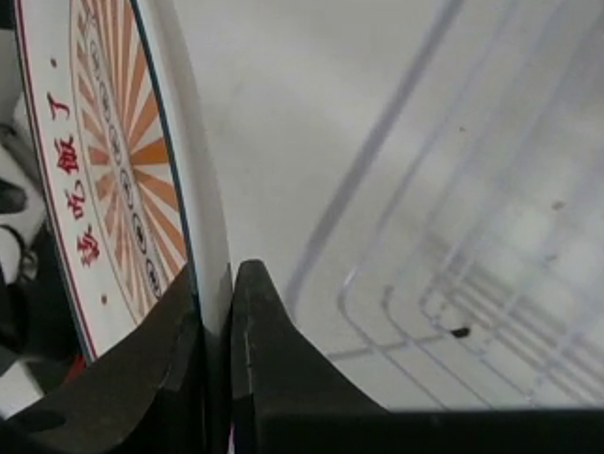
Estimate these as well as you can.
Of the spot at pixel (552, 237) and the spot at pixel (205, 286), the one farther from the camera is the spot at pixel (552, 237).
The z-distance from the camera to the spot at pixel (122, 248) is 8.4 in.
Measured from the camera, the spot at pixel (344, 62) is 18.7 in away.
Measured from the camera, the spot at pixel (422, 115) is 17.2 in away.
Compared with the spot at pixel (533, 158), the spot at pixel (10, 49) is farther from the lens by 15.6 in.
